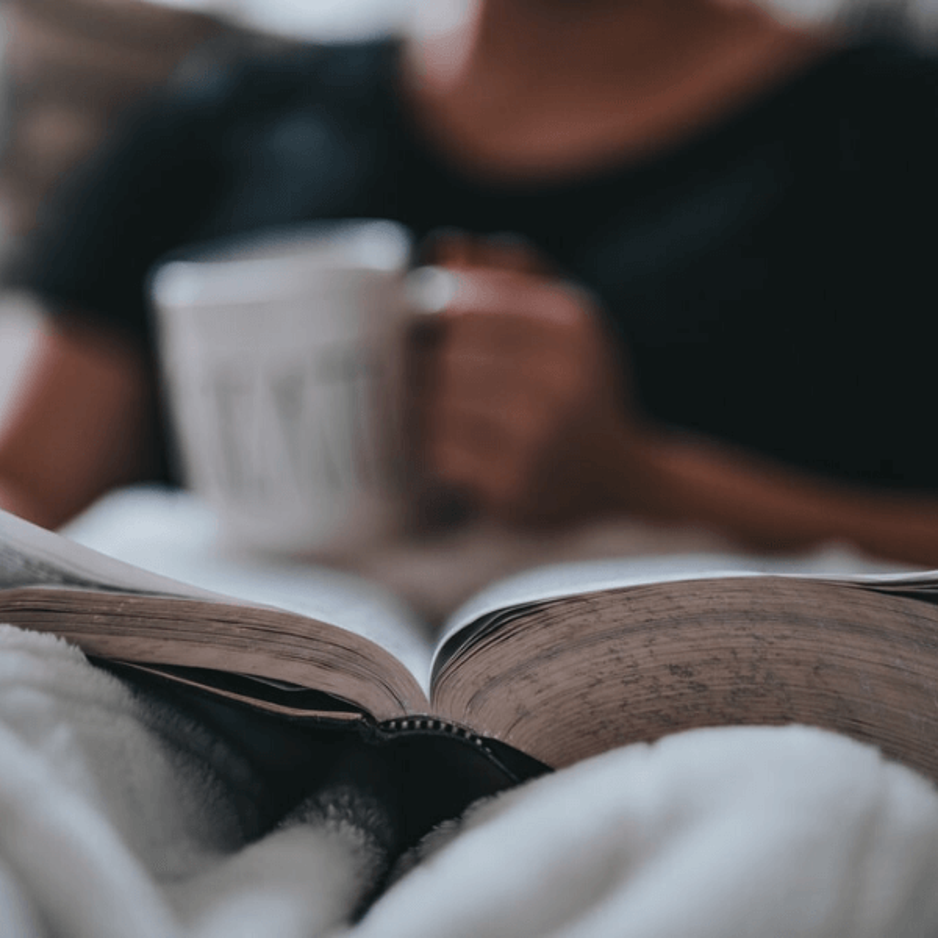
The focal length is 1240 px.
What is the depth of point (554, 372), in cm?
49.6
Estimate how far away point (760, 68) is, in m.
0.58
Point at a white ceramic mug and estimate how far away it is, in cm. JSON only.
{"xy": [289, 380], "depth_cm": 42.4}
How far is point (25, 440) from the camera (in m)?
0.53
